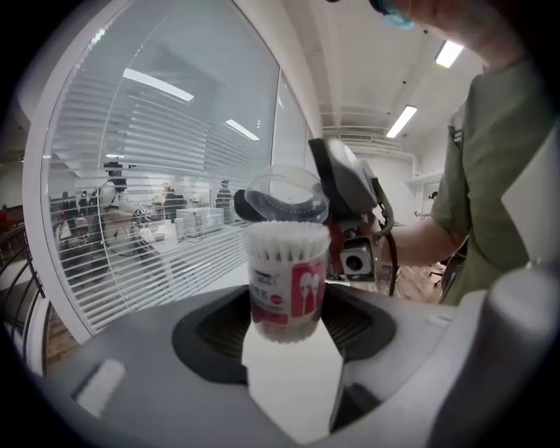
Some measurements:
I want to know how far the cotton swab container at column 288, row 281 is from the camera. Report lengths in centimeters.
~6.1 cm
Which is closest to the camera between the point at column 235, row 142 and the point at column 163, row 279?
The point at column 163, row 279
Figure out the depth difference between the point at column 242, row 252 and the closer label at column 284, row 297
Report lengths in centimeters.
~71.1 cm
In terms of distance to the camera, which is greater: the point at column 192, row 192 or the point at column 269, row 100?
The point at column 269, row 100
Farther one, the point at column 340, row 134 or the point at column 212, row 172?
The point at column 340, row 134
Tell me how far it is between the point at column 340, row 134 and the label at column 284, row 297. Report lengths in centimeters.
~405.6 cm
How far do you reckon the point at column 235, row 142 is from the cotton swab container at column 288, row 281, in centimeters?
~73.3 cm
